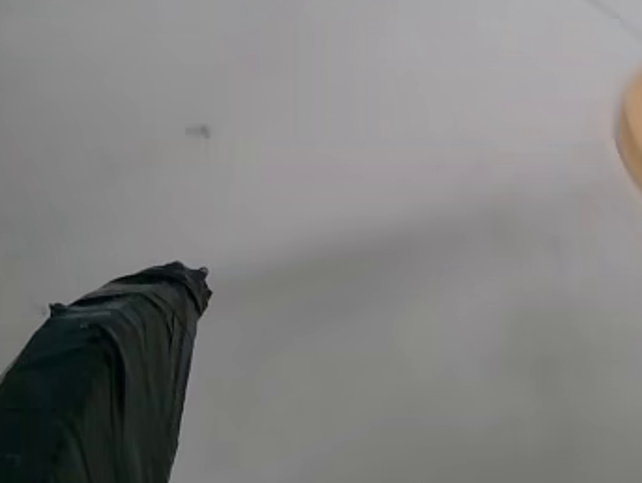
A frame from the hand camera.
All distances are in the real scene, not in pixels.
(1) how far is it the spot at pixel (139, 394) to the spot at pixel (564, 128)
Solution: 23.2 cm
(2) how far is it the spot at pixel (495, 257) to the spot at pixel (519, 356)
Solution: 4.4 cm
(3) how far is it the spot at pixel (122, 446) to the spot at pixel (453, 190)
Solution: 18.3 cm
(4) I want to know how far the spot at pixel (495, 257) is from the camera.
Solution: 22.1 cm
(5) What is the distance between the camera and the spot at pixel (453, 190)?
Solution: 24.2 cm
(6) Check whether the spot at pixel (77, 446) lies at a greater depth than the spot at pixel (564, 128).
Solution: nope
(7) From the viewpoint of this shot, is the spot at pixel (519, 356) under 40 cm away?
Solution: yep
